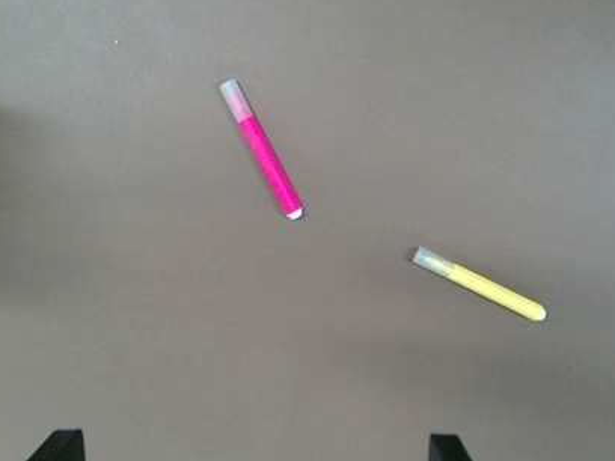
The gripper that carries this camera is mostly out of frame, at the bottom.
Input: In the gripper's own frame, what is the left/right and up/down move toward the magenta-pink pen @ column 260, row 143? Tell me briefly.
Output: The gripper should go 23 millimetres left and 99 millimetres up.
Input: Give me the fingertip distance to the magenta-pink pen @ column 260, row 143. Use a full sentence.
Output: The magenta-pink pen @ column 260, row 143 lies roughly 375 millimetres from the fingertips.
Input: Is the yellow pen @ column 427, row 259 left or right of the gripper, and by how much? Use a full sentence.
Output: Compared with the fingertips, the yellow pen @ column 427, row 259 sits off to the side by 127 millimetres right.
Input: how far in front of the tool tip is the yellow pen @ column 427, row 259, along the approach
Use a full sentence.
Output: Counting only the direction the gripper points, the yellow pen @ column 427, row 259 is ahead of the jaw tips by 366 millimetres.
